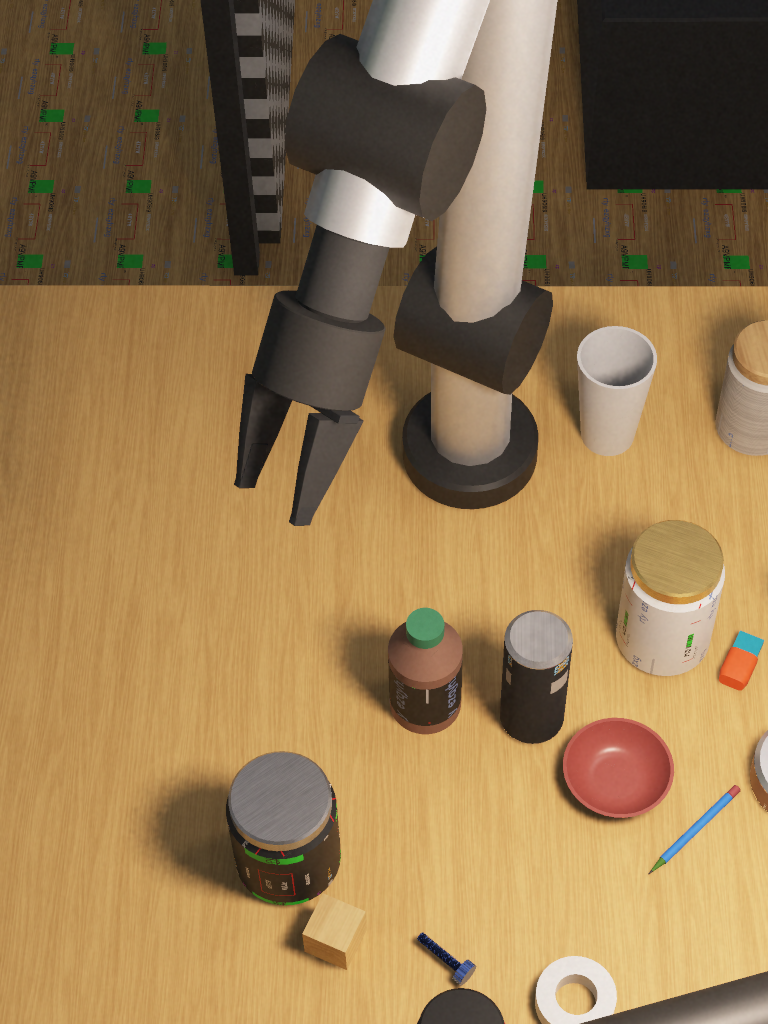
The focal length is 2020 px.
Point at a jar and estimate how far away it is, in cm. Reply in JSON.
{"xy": [670, 597], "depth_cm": 159.5}
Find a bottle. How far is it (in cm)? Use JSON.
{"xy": [425, 673], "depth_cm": 159.5}
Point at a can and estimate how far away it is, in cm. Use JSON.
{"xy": [535, 676], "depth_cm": 156.7}
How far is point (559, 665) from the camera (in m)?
1.56
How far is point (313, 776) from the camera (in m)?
1.53
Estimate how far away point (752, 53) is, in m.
3.00
